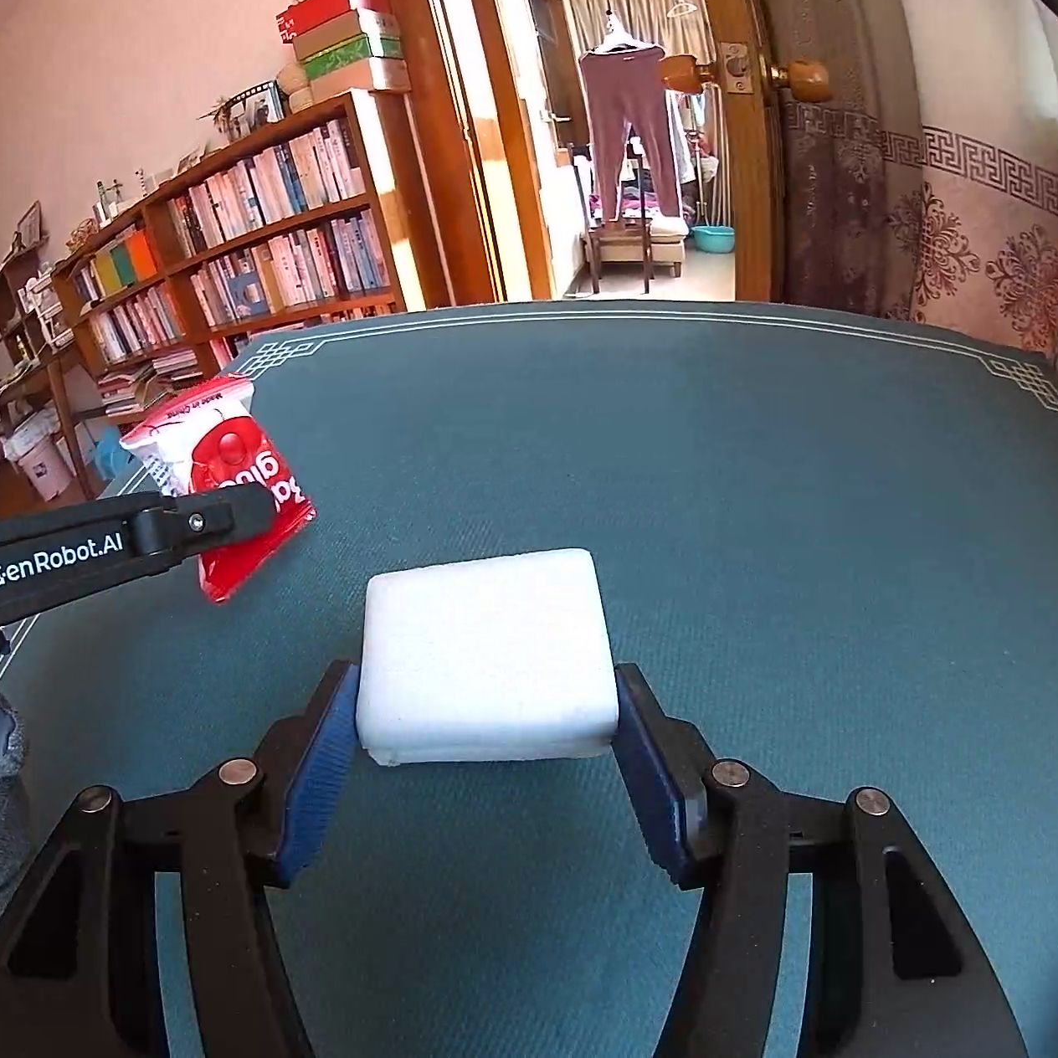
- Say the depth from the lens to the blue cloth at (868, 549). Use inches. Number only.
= 6.4
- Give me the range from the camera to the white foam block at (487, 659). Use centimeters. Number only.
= 11.1
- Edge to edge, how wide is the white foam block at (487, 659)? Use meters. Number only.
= 0.056
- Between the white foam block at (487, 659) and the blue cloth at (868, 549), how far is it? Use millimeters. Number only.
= 164
